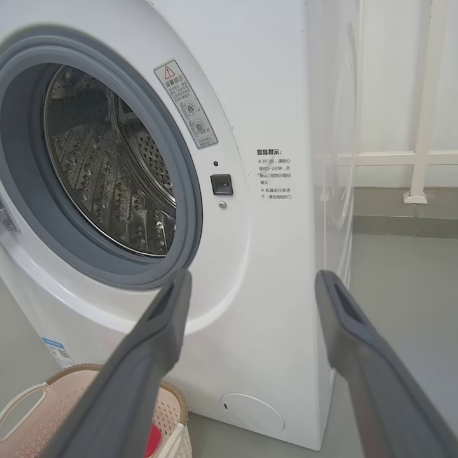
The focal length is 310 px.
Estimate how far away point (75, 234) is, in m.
0.489
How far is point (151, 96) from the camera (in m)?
0.293
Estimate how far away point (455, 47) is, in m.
0.788
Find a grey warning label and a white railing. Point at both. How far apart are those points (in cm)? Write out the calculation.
Grey warning label: at (168, 72), depth ≈ 27.3 cm
White railing: at (420, 158), depth ≈ 89.8 cm
Gap in the image plane ≈ 59.0 cm
Depth gap = 89.8 − 27.3 = 62.5 cm
Total distance = √(gap in the image plane² + depth gap²) = √(59.0² + 62.5²) = 85.9 cm
